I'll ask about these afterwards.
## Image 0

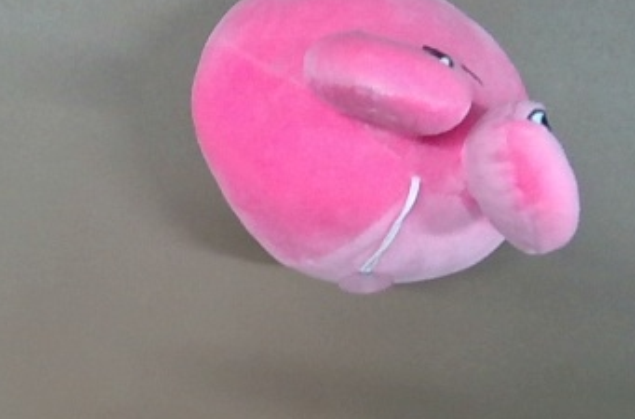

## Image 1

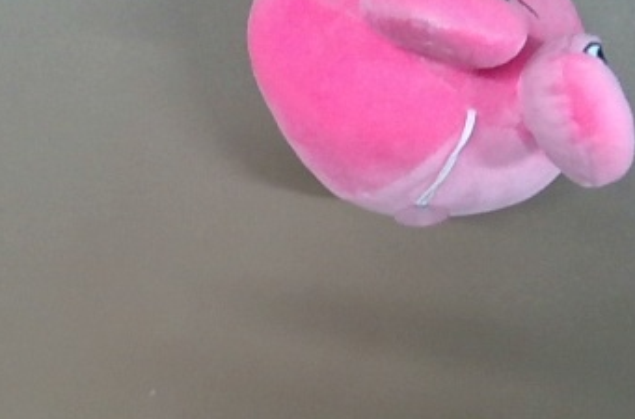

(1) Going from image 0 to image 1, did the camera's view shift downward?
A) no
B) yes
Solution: B
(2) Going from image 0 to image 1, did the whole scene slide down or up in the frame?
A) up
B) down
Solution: A
